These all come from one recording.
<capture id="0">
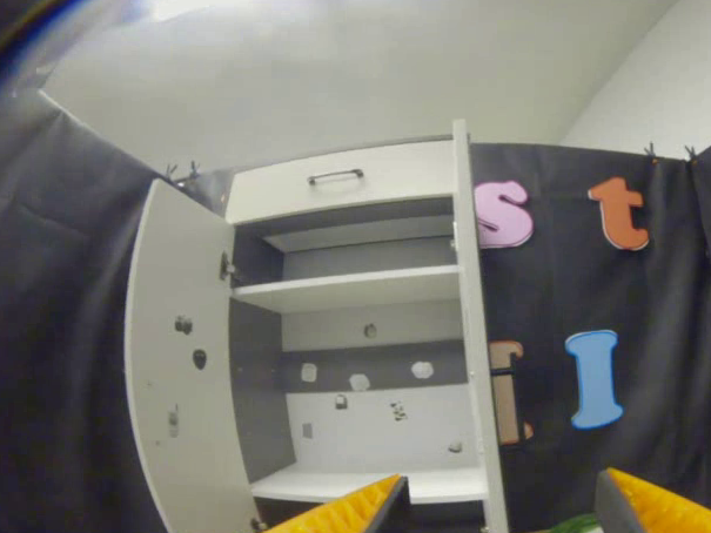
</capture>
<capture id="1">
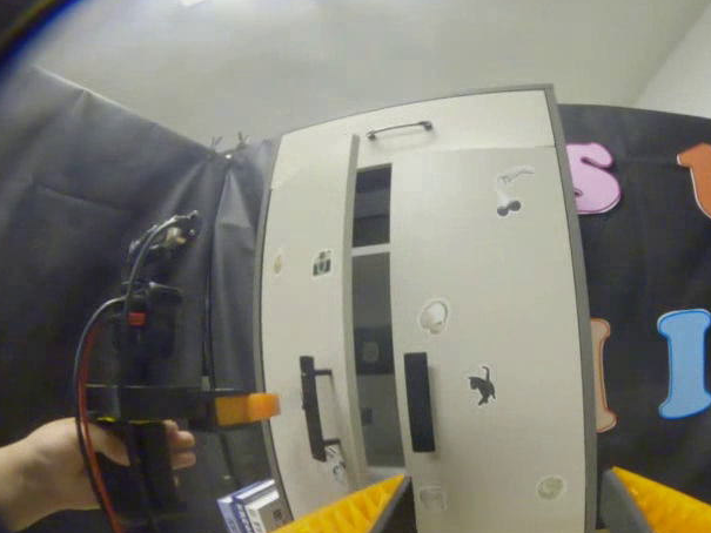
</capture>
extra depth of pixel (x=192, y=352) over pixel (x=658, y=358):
42 centimeters
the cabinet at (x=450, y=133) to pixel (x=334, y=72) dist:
199 centimeters
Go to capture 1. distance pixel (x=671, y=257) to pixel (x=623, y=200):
21 centimeters
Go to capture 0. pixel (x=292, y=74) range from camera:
210 centimeters
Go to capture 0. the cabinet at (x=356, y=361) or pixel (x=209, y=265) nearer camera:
Pixel (x=209, y=265)
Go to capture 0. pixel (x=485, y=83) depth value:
214 centimeters
